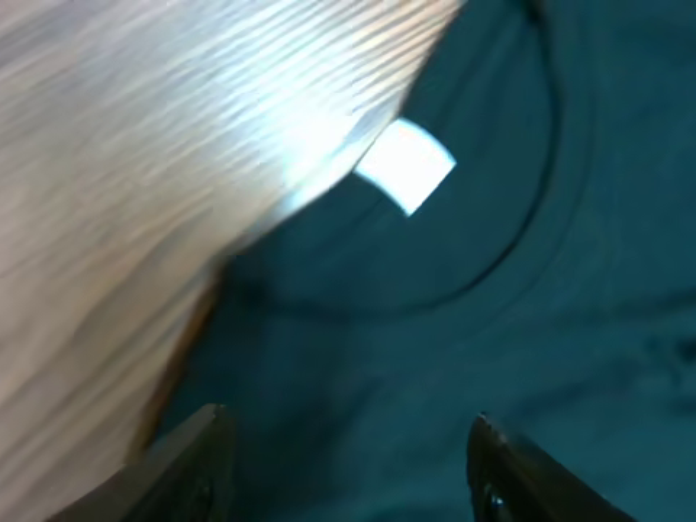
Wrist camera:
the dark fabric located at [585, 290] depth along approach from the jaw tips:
13.9 centimetres
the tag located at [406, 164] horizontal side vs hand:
Right
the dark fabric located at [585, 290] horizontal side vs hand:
Right
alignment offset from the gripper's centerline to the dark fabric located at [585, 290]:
Right 11.9 centimetres, down 4.6 centimetres
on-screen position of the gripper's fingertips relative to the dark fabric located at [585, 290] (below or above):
Below
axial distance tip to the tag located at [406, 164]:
13.9 centimetres
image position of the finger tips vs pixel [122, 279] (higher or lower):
Lower
